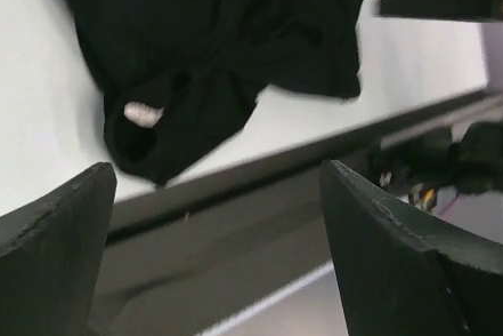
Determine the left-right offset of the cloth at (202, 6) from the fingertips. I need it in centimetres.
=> To line the gripper up with the cloth, it needs to move 1.4 cm left.
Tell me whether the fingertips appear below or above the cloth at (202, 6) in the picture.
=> In the picture, the fingertips are below the cloth at (202, 6).
